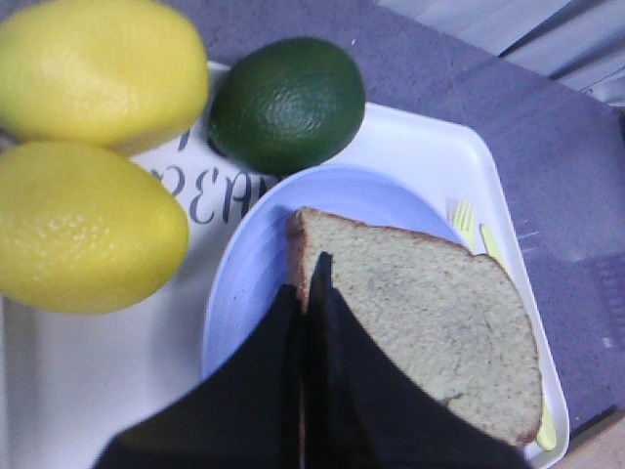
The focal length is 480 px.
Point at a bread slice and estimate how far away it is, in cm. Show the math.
Position in the image: (439, 307)
Edge pixels: (296, 211), (540, 383)
Span in pixels = √((540 - 296)² + (383 - 211)²) = 299 px
True span ≈ 16.2 cm
Distance = focal length · true span / span in pixels = 480 · 16.2 / 299 = 26.0 cm
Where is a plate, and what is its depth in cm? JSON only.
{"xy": [350, 191], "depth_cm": 29.9}
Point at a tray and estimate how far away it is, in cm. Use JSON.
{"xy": [83, 376], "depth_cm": 19.2}
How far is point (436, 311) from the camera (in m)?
0.24
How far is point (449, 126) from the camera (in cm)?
41.1
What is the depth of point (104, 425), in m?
0.19
